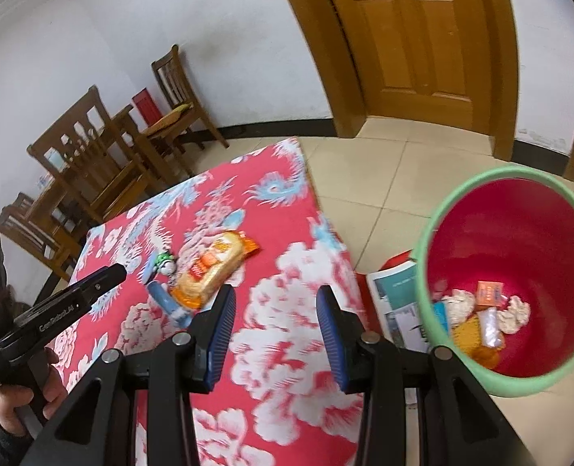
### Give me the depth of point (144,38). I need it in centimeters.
Point (144,38) lies at roughly 129.5 centimeters from the camera.

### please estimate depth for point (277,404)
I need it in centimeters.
Seen from the camera, point (277,404) lies at a depth of 15.7 centimeters.

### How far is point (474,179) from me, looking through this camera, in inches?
From the lens, point (474,179) is about 9.0 inches away.

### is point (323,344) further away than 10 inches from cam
No

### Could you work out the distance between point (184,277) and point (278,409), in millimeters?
The 3D distance between point (184,277) and point (278,409) comes to 167 millimeters.

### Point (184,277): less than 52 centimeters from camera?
Yes

